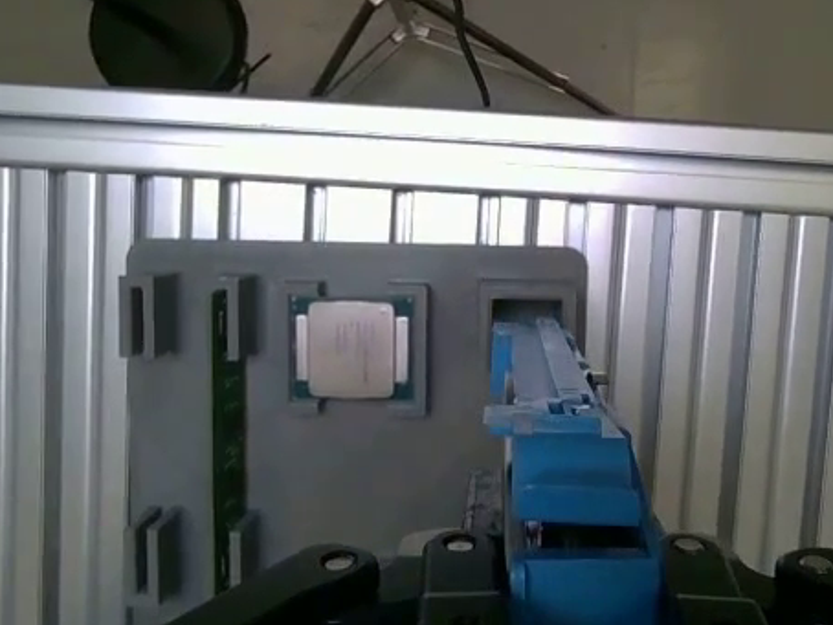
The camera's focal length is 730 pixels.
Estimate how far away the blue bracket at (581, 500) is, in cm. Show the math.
True span ~ 2.3 cm
Edges: (507, 511), (643, 491)
Span in pixels = sqrt((643 - 507)**2 + (511 - 491)**2) = 137 px
Depth = focal length * true span / span in pixels = 730 * 2.3 / 137 = 12.3 cm
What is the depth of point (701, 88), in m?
1.126
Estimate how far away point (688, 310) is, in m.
0.334
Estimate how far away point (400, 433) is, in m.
0.326
